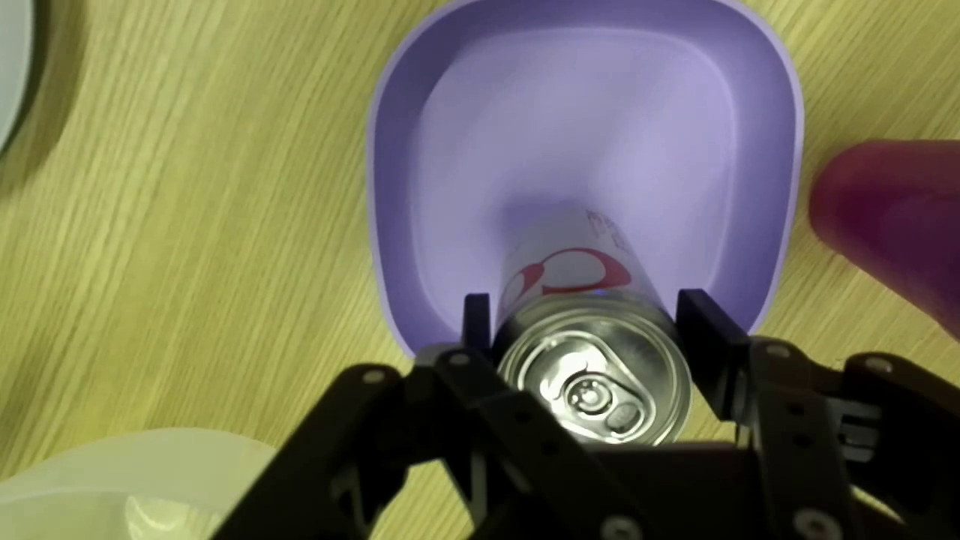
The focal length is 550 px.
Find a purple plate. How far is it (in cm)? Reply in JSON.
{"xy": [615, 106], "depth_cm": 25.0}
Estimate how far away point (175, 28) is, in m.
0.232
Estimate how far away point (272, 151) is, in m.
0.251
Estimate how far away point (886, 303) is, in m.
0.291
